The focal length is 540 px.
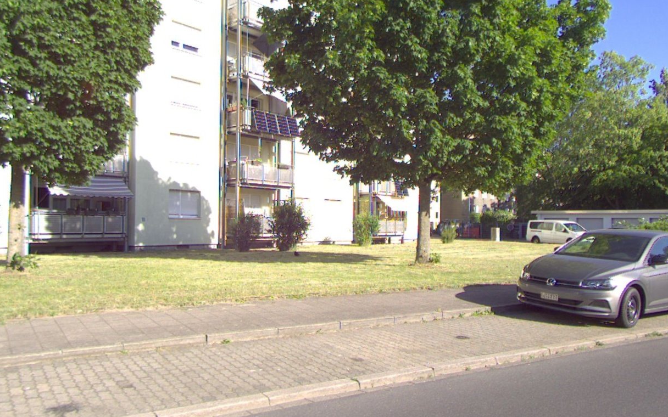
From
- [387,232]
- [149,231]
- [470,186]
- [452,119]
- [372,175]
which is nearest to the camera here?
[452,119]

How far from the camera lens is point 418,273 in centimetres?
1292

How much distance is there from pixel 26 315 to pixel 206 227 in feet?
71.2

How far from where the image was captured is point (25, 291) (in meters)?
8.85

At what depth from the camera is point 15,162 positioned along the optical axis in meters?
9.93

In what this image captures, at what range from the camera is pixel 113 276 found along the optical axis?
448 inches

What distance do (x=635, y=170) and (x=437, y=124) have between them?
149 ft

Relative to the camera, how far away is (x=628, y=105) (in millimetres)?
53855

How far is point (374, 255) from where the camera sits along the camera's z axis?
19.4m

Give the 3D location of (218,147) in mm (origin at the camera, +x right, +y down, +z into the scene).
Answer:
(-6324, -3188, 29162)

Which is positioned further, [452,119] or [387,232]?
[387,232]

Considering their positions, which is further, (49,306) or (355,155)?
(355,155)

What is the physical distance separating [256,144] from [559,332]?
25.9 metres

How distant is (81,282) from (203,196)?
60.0 ft

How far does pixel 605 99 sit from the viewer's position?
55956mm

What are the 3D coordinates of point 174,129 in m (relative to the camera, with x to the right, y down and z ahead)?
(-8.11, -3.86, 26.87)

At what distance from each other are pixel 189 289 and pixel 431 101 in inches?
276

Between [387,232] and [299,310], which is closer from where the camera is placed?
[299,310]

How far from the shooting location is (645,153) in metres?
53.1

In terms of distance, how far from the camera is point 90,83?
1011 centimetres

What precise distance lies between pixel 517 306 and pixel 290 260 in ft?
26.6

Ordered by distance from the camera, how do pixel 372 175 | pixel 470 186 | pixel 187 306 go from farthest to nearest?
pixel 470 186
pixel 372 175
pixel 187 306

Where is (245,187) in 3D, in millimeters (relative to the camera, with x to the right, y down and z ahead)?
(-5174, -1175, 31168)
